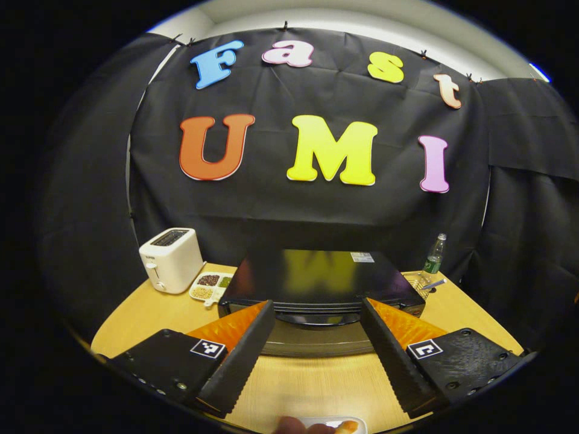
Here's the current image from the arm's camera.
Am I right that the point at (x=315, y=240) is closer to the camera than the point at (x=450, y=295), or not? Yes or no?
no

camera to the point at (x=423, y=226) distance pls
25.6 inches

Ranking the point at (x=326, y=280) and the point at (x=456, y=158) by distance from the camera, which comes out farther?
the point at (x=456, y=158)

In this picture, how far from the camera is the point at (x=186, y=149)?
25.1 inches

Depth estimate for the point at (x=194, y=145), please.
25.1 inches

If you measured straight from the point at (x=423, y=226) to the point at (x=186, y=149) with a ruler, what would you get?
40.0 inches

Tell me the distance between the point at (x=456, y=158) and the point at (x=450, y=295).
25.4 inches

